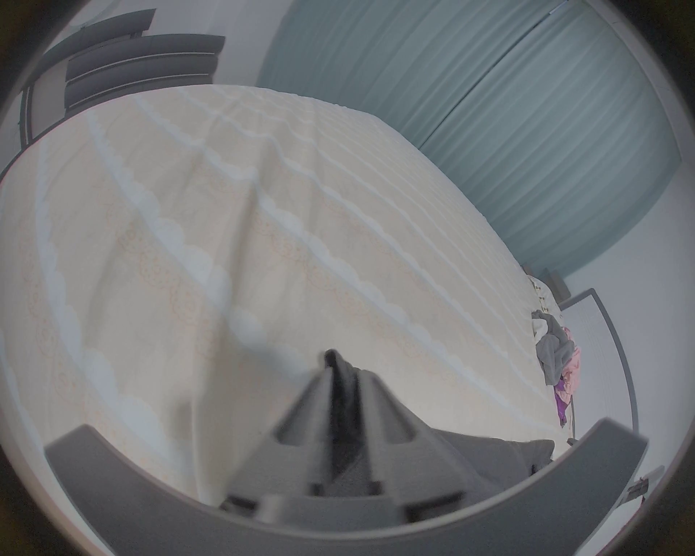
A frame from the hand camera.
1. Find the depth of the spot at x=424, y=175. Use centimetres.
51.1
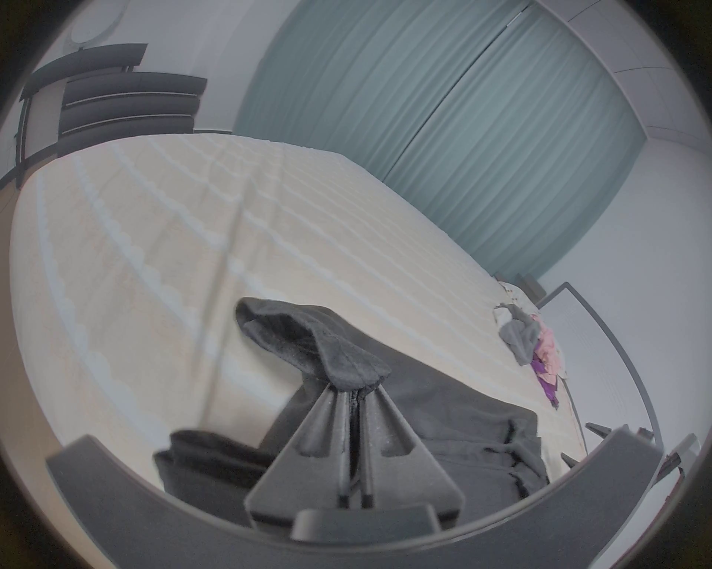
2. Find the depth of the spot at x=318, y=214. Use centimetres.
33.8
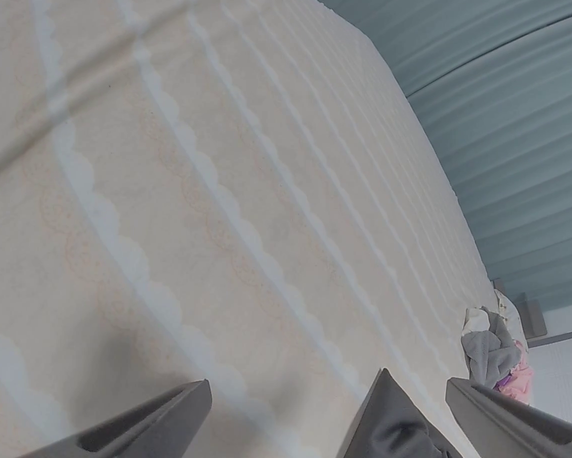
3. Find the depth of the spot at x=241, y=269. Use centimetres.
17.3
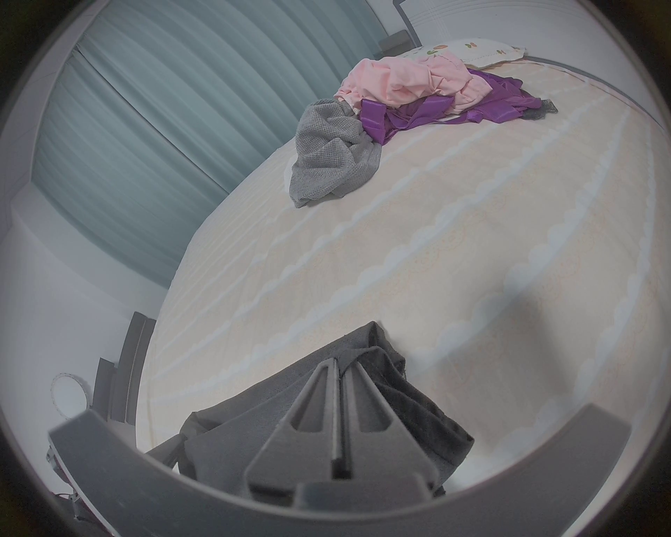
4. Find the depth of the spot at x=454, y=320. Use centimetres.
10.1
